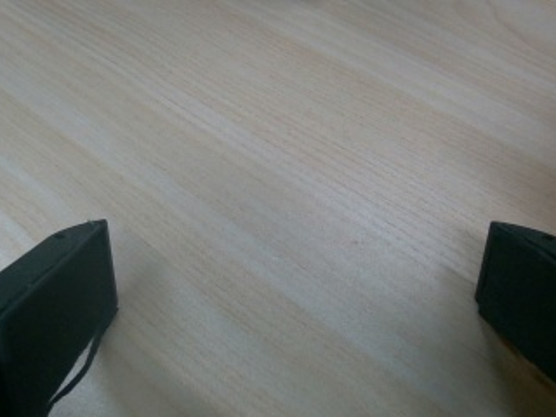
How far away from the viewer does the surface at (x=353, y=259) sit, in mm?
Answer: 104 millimetres
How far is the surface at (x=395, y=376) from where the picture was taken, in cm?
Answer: 9.2 centimetres
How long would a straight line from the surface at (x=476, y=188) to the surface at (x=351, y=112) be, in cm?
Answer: 4.5 centimetres
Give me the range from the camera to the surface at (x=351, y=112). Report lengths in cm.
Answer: 12.8 centimetres
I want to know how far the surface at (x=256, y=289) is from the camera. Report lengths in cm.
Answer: 10.0 centimetres
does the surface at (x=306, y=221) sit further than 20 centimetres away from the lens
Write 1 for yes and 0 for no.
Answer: 0
